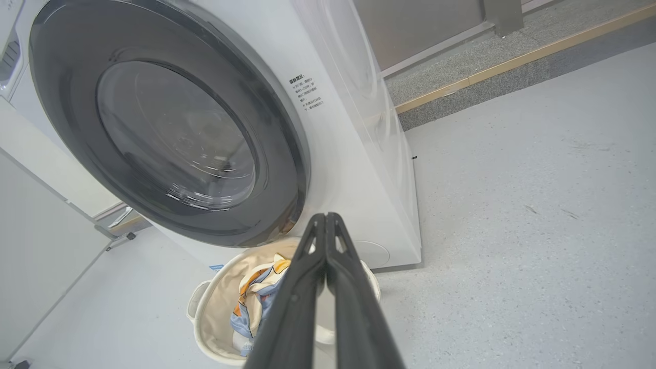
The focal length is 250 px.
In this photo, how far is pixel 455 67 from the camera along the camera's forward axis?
38.64 inches

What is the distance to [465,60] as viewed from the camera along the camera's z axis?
985 millimetres

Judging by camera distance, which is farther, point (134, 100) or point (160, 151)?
point (160, 151)

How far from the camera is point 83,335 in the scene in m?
1.188

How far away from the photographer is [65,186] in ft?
6.005

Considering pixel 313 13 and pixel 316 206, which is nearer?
pixel 313 13

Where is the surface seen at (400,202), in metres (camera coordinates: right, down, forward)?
(0.142, 0.038, 0.484)

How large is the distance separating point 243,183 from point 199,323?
0.298 m

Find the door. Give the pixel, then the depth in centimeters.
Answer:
(77, 123), 44.8 centimeters

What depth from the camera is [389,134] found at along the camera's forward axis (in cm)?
59.3

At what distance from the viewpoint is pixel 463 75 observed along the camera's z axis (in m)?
0.913

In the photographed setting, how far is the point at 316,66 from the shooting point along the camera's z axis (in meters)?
0.319

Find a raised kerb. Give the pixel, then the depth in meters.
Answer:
(512, 61), 0.831 meters

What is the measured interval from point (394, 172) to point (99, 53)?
53.0 centimetres

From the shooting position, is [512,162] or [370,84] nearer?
[370,84]

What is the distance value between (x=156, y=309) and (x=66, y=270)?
121.1cm

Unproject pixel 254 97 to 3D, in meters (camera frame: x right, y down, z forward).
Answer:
(-0.090, -0.107, 0.319)

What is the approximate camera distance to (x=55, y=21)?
30.8cm

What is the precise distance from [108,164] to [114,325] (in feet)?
3.467
